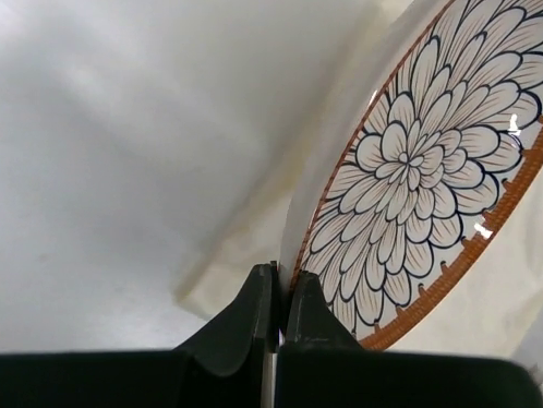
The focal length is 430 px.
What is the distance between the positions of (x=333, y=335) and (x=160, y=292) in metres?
0.243

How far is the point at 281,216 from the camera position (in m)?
0.330

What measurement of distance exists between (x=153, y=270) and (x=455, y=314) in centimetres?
34.6

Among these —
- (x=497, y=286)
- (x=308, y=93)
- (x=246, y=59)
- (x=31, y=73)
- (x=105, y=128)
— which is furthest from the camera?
(x=497, y=286)

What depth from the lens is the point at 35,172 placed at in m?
0.254

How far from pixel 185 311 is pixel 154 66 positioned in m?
0.172

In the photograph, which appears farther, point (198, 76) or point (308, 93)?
point (308, 93)

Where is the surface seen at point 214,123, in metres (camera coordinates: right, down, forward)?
(-0.038, -0.053, 0.292)

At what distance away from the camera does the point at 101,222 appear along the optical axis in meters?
0.278

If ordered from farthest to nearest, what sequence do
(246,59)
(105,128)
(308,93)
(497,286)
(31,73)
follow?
(497,286), (308,93), (246,59), (105,128), (31,73)

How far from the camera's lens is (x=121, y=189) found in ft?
0.910

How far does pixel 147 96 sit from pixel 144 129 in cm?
2.0

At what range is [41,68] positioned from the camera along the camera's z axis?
242 mm

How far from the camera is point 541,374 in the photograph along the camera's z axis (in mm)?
637

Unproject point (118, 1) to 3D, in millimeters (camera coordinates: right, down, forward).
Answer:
(-84, -112, 249)

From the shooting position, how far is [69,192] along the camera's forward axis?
0.265 meters

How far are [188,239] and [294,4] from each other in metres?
0.175

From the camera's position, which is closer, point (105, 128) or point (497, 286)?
point (105, 128)

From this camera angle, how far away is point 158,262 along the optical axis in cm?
30.1

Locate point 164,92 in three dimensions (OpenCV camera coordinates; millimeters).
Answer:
(-65, -68, 272)

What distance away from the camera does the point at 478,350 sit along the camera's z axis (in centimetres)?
52.1

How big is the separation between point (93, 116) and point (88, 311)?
0.128 m

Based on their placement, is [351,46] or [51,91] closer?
[51,91]
